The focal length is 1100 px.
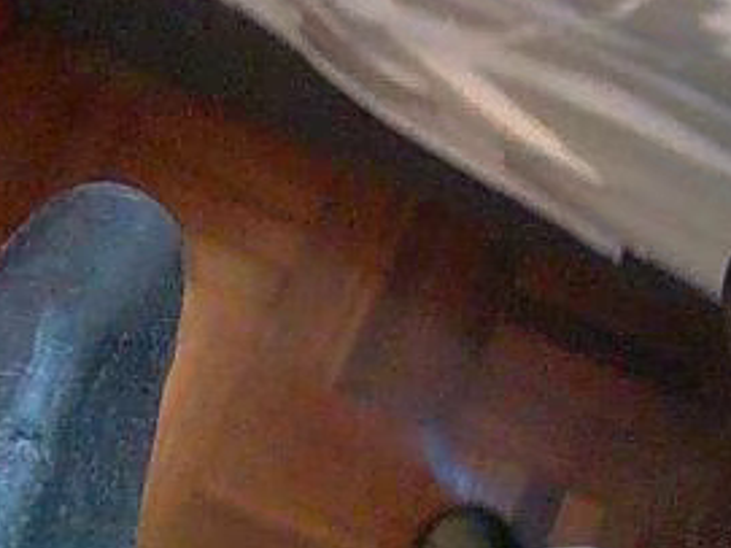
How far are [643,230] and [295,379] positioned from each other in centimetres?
30.2

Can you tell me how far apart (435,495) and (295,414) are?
0.314 feet

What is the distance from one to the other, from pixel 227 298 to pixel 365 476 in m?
0.134

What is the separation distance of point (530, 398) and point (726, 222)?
293mm

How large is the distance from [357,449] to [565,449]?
0.405 ft

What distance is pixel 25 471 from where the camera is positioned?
63 mm

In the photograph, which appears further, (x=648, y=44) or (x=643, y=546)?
(x=643, y=546)

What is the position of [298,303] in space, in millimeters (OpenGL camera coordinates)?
(-41, -17, -663)

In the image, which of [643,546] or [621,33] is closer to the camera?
[621,33]

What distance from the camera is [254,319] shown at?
0.662 m

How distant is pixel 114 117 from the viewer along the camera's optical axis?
670 millimetres

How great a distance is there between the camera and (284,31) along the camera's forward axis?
0.424 metres

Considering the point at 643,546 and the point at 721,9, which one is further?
the point at 643,546

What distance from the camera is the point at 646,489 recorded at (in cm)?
65.4

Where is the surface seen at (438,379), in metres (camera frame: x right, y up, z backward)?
(0.043, -0.062, -0.659)

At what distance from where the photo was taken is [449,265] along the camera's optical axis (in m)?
0.666

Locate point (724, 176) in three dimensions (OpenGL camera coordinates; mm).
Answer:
(121, 33, -365)

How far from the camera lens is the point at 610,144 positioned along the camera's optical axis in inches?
14.85

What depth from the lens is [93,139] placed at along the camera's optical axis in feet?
2.193

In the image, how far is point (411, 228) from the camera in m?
0.668
